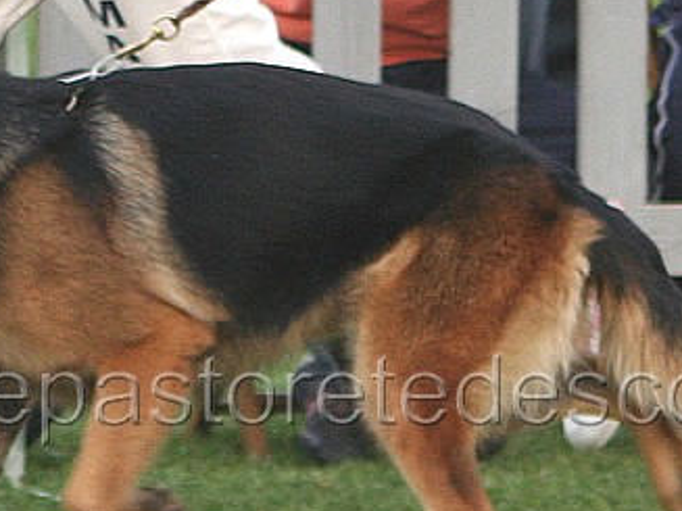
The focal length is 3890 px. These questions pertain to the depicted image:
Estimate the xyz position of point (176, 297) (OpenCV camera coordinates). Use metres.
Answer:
(-0.28, 0.07, 6.60)

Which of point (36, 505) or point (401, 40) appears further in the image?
point (401, 40)

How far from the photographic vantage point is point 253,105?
6776 millimetres

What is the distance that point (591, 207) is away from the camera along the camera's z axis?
22.1ft

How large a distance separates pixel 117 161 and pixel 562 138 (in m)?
3.09

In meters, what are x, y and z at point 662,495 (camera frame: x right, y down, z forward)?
(0.61, 0.45, 7.35)

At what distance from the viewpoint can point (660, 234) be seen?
29.9ft

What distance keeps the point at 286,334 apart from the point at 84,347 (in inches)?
19.4

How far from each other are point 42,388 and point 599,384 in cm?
123

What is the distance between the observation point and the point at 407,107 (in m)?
6.84

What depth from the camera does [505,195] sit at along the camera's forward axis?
663 centimetres

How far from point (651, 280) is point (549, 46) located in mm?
3972

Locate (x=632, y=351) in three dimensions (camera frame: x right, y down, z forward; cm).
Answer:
(51, 17, 677)

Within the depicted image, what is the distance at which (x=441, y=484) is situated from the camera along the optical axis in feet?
21.7

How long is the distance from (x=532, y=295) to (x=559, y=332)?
0.33 feet

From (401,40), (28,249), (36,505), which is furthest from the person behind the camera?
(401,40)

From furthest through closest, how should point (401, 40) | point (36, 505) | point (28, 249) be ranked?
point (401, 40)
point (36, 505)
point (28, 249)

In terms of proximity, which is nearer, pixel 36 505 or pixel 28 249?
pixel 28 249

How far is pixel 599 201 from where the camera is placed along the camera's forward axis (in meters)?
6.82

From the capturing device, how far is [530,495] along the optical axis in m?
8.52

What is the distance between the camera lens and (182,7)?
7.35m

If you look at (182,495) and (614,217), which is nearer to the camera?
(614,217)

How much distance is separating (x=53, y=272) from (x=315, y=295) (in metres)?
0.52
